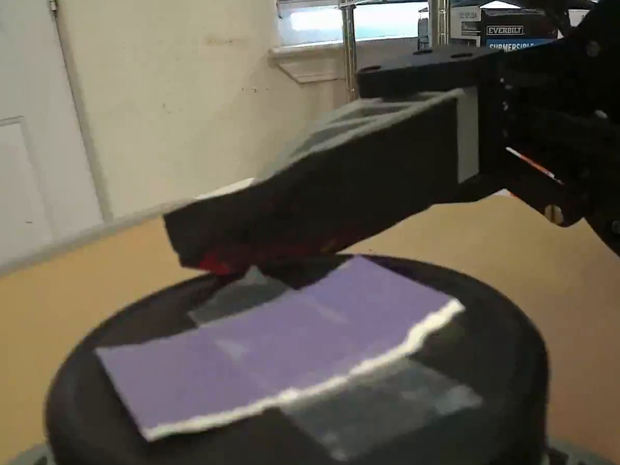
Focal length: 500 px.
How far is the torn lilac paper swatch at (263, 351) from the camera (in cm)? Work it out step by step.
Actual size ≈ 5.0 cm
Endpoints: (123, 401), (437, 290)
Size in pixels = √((437 - 123)² + (401 - 290)²) = 333 px
Depth = focal length × actual size / size in pixels = 500 × 5.0 / 333 = 7.5 cm
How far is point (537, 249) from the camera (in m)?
0.297
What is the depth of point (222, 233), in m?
0.097
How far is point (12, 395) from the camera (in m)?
0.197
